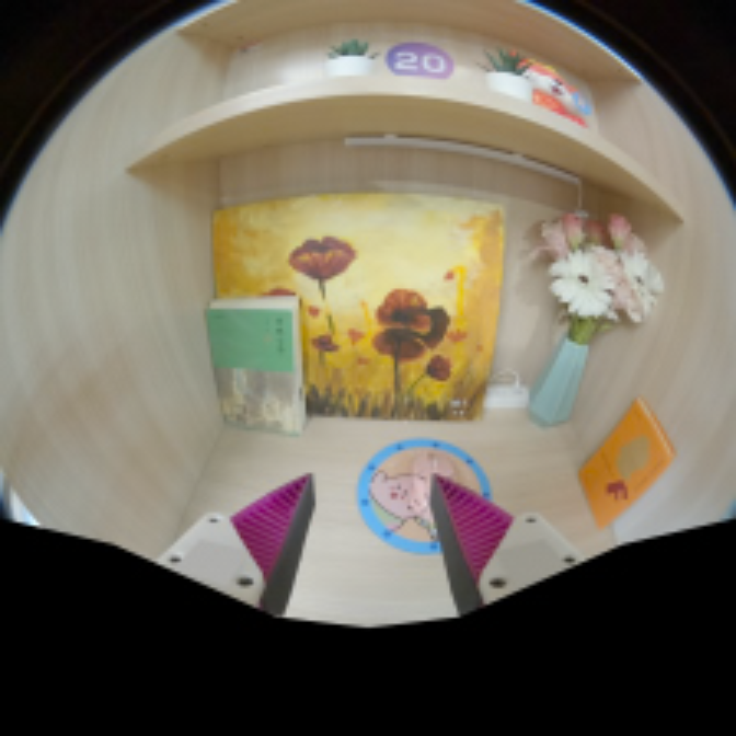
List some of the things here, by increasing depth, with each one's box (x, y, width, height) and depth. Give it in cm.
- pink flower: [562, 214, 23, 36], 31.0 cm
- white flower: [549, 250, 65, 69], 31.8 cm
- pink flower: [536, 220, 32, 40], 35.1 cm
- round blue coaster: [358, 437, 135, 118], 38.5 cm
- yellow flower painting: [214, 194, 292, 227], 44.2 cm
- light blue vase: [529, 338, 59, 89], 44.6 cm
- green book: [207, 296, 99, 138], 45.4 cm
- white power strip: [483, 371, 46, 36], 55.7 cm

